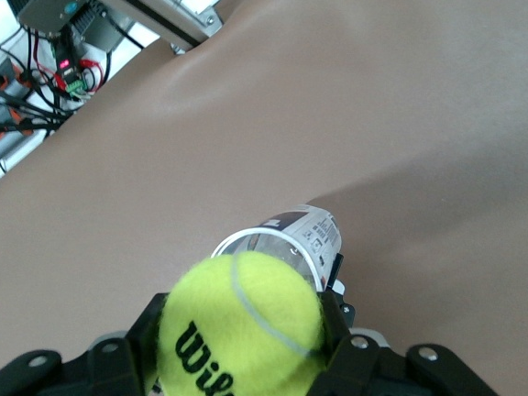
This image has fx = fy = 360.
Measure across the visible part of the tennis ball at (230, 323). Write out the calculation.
Physical span ≈ 5.6 cm
Edges: (159, 323), (321, 323)
Apparent span = 321 - 159 = 162 px
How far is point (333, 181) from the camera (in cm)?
41.6
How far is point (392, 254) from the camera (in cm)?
39.3
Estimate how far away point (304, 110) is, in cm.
42.9
